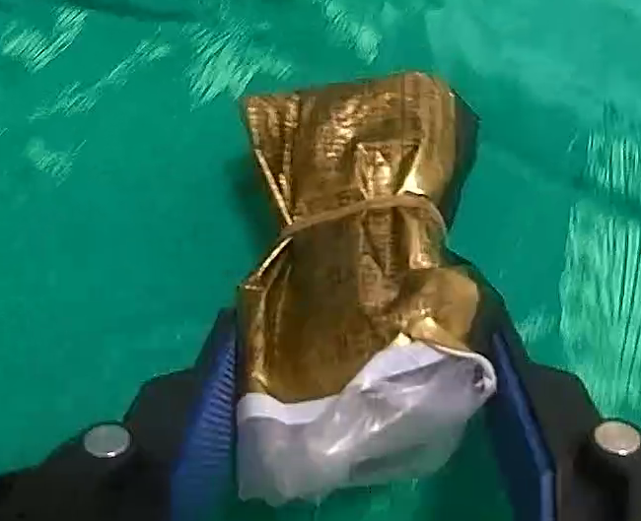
What's the distance to point 199,428 from the camera position (meters)? Number only.
0.085
What distance separates point 115,289 from point 167,346 (meters)? Number only.
0.019
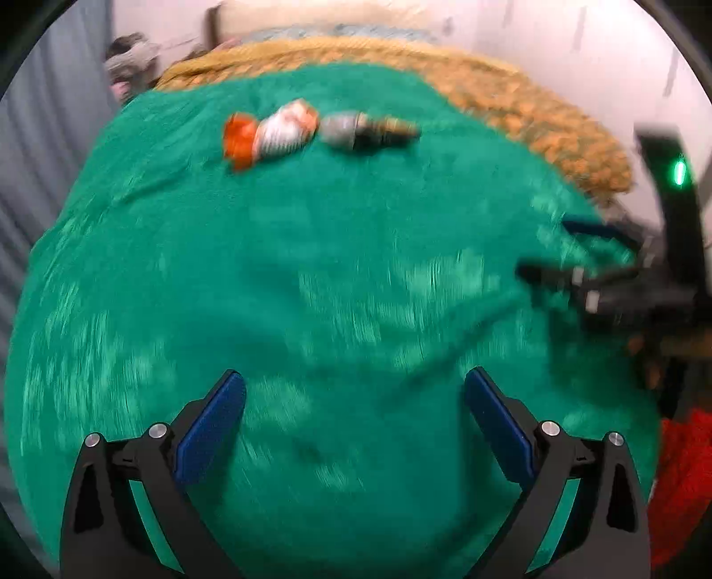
What's the distance to point 294,132 from the camera position (meters)? Number only.
0.210
What distance separates point 294,132 from point 434,452 (meters)? Number only.
0.258
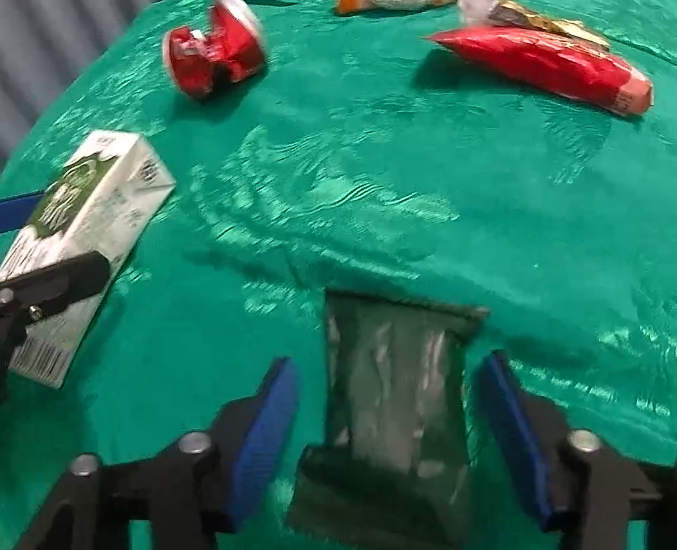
What's the distance to point 516,71 from the camera position (meters)? Number only.
0.167
What distance separates point 611,452 from point 168,359 (meters)? Number only.
0.148
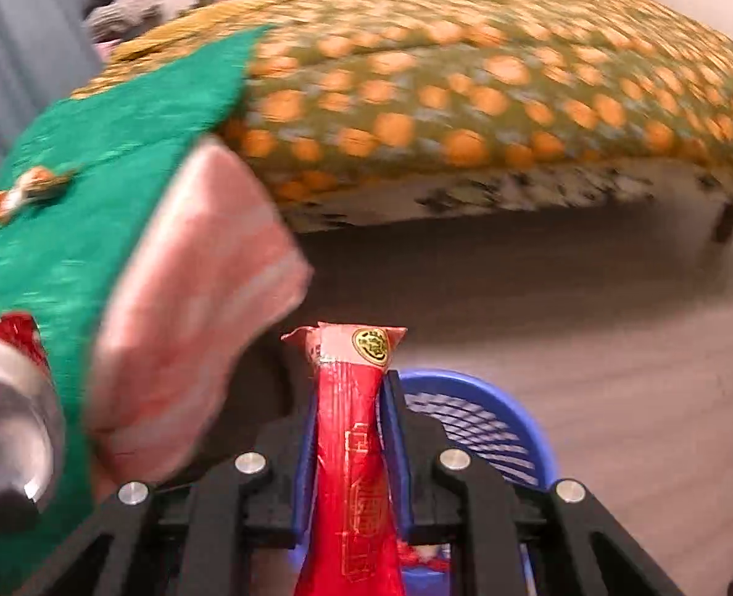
What's the distance to point 539,419 from the camera position (meters)? Number only.
0.551
What distance separates point 588,86 from point 588,56 (meters)? Number only.
0.061
